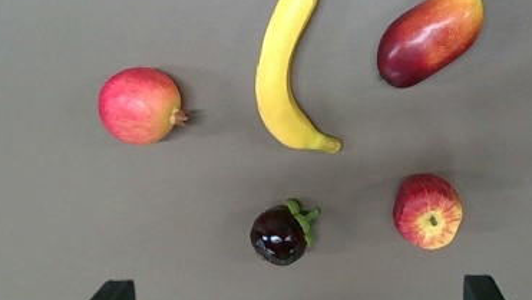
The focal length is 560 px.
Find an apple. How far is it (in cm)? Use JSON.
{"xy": [428, 210], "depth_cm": 54.0}
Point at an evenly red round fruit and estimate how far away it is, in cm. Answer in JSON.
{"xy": [139, 105], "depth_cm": 52.7}
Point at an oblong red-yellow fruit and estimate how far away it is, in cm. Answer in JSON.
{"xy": [430, 33], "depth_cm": 51.2}
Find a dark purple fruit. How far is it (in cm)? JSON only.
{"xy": [281, 233], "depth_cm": 56.3}
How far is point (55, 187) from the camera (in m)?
0.619
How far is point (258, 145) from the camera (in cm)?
59.9
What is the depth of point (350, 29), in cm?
57.1
